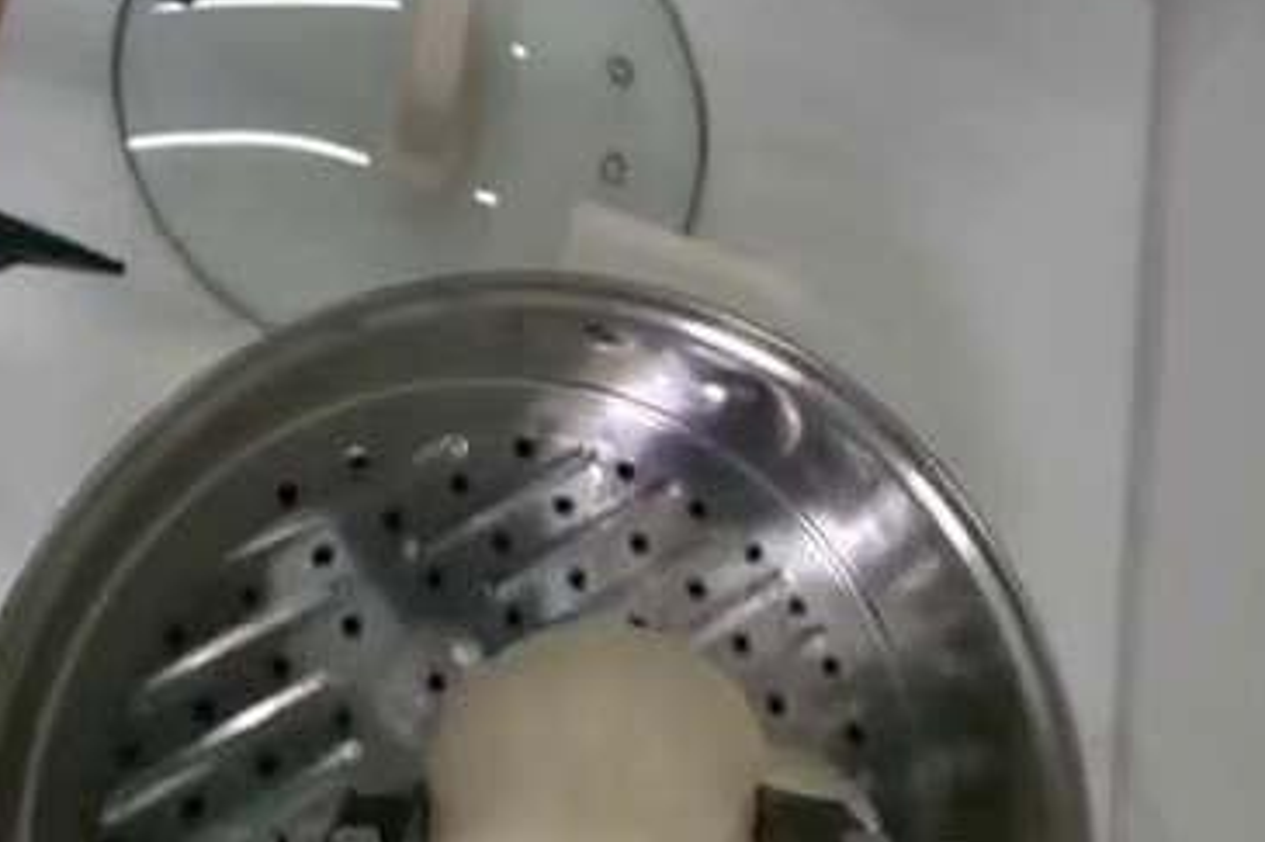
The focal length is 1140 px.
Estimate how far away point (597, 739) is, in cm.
23.0
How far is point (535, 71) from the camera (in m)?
0.556
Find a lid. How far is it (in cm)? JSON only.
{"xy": [421, 77], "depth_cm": 47.0}
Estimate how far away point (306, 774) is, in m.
0.335
